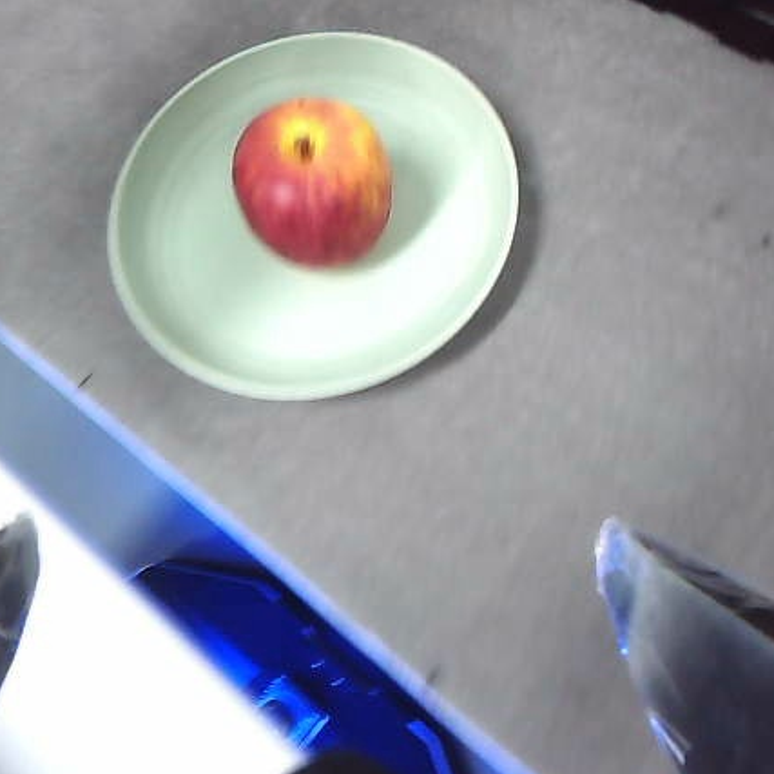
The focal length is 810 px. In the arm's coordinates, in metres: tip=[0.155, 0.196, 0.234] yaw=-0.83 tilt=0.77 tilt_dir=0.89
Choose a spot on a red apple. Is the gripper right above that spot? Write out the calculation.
Red apple: at (312, 165)
Going straight down, the gripper lands at: (394, 652)
Offset right in the image ≈ -0.027 m
Offset up in the image ≈ 0.188 m
Image right, in the arm's axes = (cos(yaw), sin(yaw)) = (cos(-0.83), sin(-0.83)) = (0.675, -0.738)
Image up, in the arm's axes = (-sin(yaw), cos(yaw)) = (0.738, 0.675)
Move = offset right × image right + offset up × image up = -0.027 × (0.675, -0.738) + 0.188 × (0.738, 0.675) = (0.121, 0.147) m
New position = tip + move = (0.155, 0.196) + (0.121, 0.147) = (0.276, 0.343) m
Length of the move = √(0.121² + 0.147²) = 0.190 m
Lined up (within 0.02 m)? 0.190 ≥ 0.02, so no
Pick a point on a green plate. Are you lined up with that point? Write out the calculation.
Green plate: at (251, 323)
Going straight down, the gripper lands at: (394, 652)
Offset right in the image ≈ -0.067 m
Offset up in the image ≈ 0.153 m
Image right, in the arm's axes = (cos(yaw), sin(yaw)) = (cos(-0.83), sin(-0.83)) = (0.675, -0.738)
Image up, in the arm's axes = (-sin(yaw), cos(yaw)) = (0.738, 0.675)
Move = offset right × image right + offset up × image up = -0.067 × (0.675, -0.738) + 0.153 × (0.738, 0.675) = (0.068, 0.153) m
New position = tip + move = (0.155, 0.196) + (0.068, 0.153) = (0.223, 0.349) m
Length of the move = √(0.068² + 0.153²) = 0.167 m
Lined up (within 0.02 m)? 0.167 ≥ 0.02, so no
